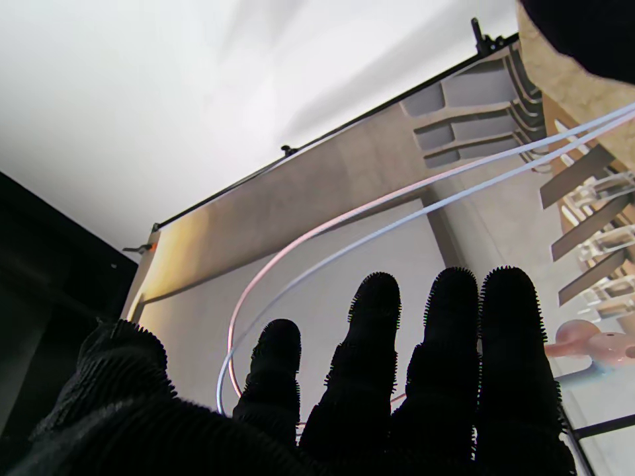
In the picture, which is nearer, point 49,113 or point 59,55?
point 59,55

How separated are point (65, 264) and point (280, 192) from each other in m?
1.718

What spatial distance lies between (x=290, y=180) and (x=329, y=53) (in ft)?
2.388

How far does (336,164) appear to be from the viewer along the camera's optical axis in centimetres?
97.9

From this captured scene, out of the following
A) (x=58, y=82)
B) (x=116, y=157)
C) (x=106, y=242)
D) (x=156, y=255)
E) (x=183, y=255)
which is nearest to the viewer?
(x=183, y=255)

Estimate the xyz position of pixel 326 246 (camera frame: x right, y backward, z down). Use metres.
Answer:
(0.021, -0.802, 0.020)

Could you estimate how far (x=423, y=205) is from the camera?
29.20 inches

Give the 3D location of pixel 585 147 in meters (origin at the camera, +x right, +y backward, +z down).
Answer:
(0.494, -0.639, -0.168)

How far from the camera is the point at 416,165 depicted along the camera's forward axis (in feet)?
2.806

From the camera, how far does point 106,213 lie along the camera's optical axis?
6.960ft

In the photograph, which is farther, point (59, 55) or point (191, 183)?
point (191, 183)

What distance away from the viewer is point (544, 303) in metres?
0.488

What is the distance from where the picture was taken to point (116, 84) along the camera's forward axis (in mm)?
1576

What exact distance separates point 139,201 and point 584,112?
204.0cm

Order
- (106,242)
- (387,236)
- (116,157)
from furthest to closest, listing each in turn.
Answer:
(106,242), (116,157), (387,236)

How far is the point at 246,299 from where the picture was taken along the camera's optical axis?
82.1 cm

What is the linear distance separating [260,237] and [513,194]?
0.595m

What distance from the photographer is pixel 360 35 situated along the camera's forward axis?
1.413 meters

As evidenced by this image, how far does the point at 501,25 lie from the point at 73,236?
2.412 meters

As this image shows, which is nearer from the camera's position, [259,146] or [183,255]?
[183,255]

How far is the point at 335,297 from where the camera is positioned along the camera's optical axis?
2.278 feet

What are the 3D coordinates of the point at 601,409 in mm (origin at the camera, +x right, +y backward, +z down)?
(315, -372, 190)

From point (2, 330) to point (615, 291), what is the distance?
2.336m
